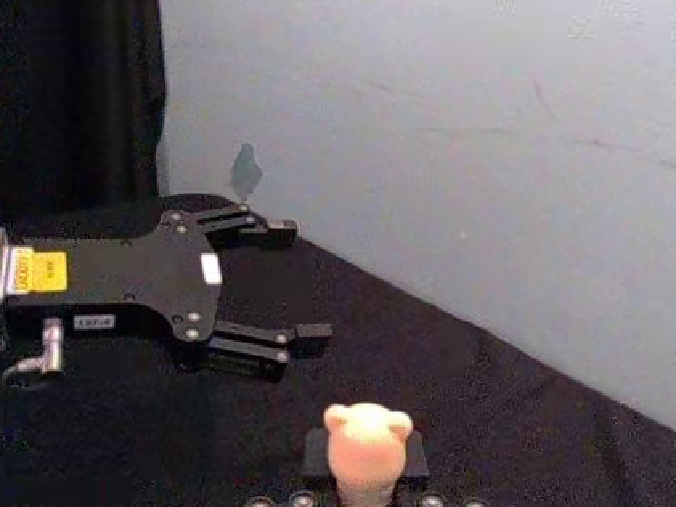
Which is closer to the camera if you compare the point at (447, 474) and the point at (106, 373)?
(1) the point at (106, 373)
(2) the point at (447, 474)
Answer:
2
So how far away from us is the point at (265, 117) in this picture?
(1) 15.5 inches
(2) 8.5 inches
(3) 51.5 inches
(4) 28.3 inches
Answer:
4
Is the point at (635, 437) more distant from the camera than 10 inches?
(1) No
(2) Yes
Answer:
2
